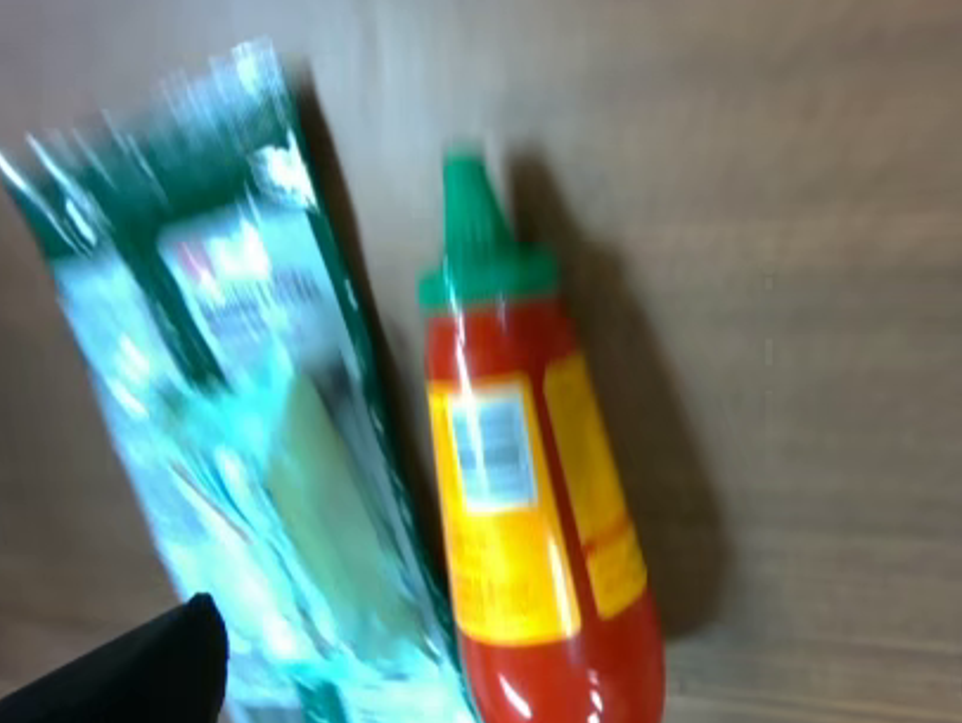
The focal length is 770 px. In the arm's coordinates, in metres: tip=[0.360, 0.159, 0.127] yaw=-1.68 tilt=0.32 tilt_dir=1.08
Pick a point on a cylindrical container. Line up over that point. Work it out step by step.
Cylindrical container: pixel (560, 634)
Spot straight below the gripper: (743, 340)
Error right in the image ~ -0.038 m
Error up in the image ~ -0.074 m
Image right, in the arm's axes = (cos(yaw), sin(yaw)) = (cos(-1.68), sin(-1.68)) = (-0.109, -0.994)
Image up, in the arm's axes = (-sin(yaw), cos(yaw)) = (0.994, -0.109)
Move = error right * image right + error up * image up = -0.038 * (-0.109, -0.994) + (-0.074) * (0.994, -0.109) = (-0.069, 0.046) m
Target = tip + move = (0.360, 0.159) + (-0.069, 0.046) = (0.291, 0.205) m
Distance to move = sqrt((-0.069)**2 + 0.046**2) = 0.083 m
Lined up before the move (within 0.02 m)? 0.083 >= 0.02, so no
